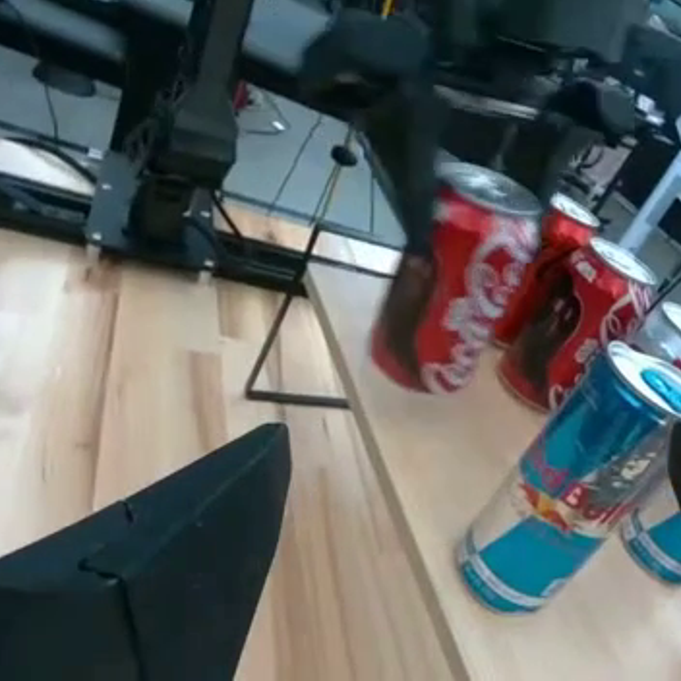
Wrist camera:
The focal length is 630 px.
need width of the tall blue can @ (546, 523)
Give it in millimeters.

To fit around the tall blue can @ (546, 523), the fingers should spread 48 millimeters.

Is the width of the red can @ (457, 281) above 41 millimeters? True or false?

True

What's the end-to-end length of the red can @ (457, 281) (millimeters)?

The object referred to as the red can @ (457, 281) is roughly 127 millimeters long.

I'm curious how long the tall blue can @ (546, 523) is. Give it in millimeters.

The longest measurement of the tall blue can @ (546, 523) is around 140 millimeters.

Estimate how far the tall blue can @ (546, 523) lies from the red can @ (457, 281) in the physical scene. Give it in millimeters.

As the crow flies, the red can @ (457, 281) to the tall blue can @ (546, 523) is 123 millimeters.

